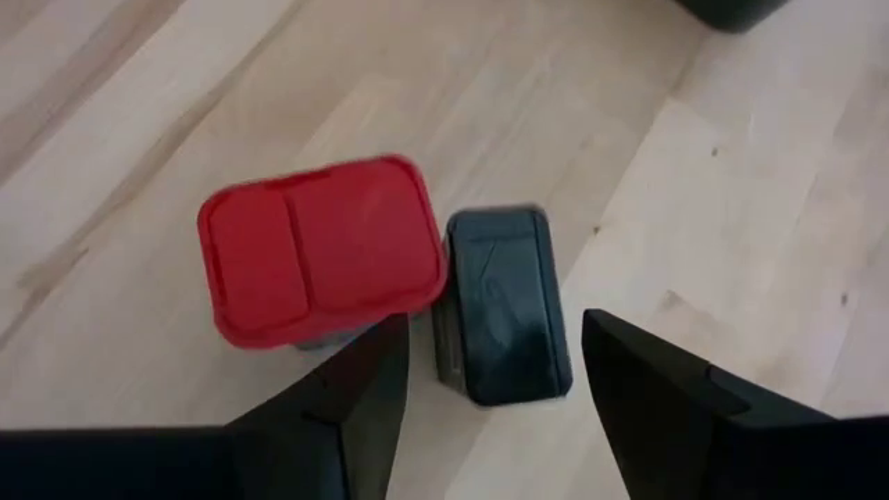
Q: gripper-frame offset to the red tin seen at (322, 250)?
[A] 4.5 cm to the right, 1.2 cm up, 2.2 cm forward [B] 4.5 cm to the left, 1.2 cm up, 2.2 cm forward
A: B
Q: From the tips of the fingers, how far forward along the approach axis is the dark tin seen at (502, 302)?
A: 2.0 cm
